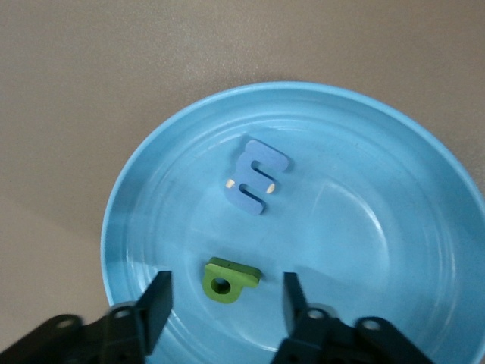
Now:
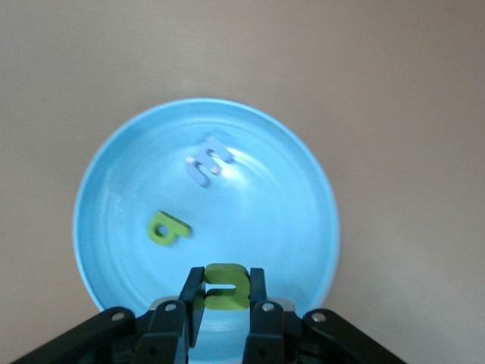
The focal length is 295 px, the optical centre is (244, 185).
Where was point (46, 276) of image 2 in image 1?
hidden
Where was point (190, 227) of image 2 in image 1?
[257, 271]
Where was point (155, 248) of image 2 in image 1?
[219, 304]
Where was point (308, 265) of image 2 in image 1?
[448, 296]
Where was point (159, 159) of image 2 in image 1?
[188, 192]
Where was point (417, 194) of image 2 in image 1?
out of view
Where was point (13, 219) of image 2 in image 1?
[49, 296]
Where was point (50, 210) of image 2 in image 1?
[83, 279]
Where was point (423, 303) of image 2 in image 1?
out of view
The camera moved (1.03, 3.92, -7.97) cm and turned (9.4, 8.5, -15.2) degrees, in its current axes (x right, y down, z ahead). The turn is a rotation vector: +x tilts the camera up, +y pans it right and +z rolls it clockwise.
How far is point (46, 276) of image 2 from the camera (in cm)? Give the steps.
In image 1: hidden, so can't triangulate
Depth by eye ≈ 25.5 cm
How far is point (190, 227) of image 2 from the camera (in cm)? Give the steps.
In image 1: (257, 271)
Lens distortion: small
With the camera's turn undone = (257, 271) rotated by (-9.4, -8.5, 15.2) degrees = (181, 322)
Disparity in y = 322 - 227 = 95 px
Pixels from centre = 322 - 185 = 137 px
Depth = (focal length * move down - pixels from centre * move ahead) / disparity = (295 * 3.92 - 137 * (-7.97)) / 95 = (1156.4 - (-1091.89)) / 95 = 2248.29 / 95 = 23.7 cm
